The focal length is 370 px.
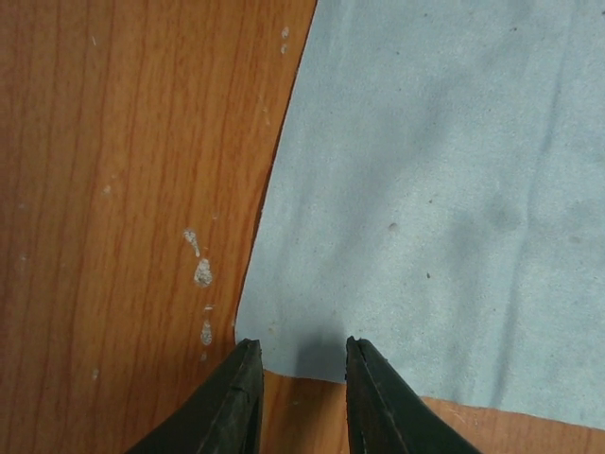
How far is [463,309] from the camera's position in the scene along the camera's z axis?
0.338 feet

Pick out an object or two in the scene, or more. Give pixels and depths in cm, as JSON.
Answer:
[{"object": "cloth", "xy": [425, 180], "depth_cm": 10.1}]

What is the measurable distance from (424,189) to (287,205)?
0.038 m

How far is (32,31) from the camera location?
0.091m

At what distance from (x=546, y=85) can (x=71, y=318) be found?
144mm

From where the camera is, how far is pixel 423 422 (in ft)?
0.183

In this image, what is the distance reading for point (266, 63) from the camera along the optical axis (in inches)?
3.82

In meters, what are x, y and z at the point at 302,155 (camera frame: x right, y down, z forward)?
(0.001, -0.019, 0.098)

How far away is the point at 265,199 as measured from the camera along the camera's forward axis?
0.318ft

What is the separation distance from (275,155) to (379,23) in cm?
4.6

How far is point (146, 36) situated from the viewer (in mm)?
94

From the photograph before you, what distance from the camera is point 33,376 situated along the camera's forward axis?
0.092 m

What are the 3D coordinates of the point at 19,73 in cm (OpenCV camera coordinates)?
(-6.9, -3.8, 9.1)

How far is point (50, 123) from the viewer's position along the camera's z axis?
91 millimetres

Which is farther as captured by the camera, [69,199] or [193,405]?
[69,199]

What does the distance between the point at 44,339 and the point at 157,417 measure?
0.114ft

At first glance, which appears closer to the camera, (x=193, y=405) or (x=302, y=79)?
(x=193, y=405)
